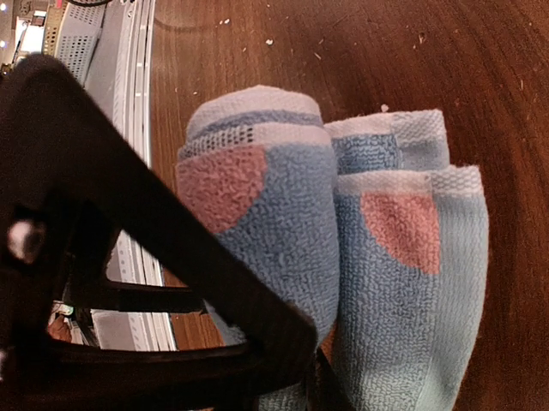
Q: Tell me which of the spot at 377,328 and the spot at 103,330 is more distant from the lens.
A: spot at 103,330
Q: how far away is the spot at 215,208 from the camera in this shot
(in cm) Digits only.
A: 6.7
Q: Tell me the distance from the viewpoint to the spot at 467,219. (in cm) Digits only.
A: 6.5
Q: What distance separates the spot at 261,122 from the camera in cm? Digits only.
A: 6.7
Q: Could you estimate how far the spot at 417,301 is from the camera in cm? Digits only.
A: 6.8
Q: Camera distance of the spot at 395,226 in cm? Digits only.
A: 7.2
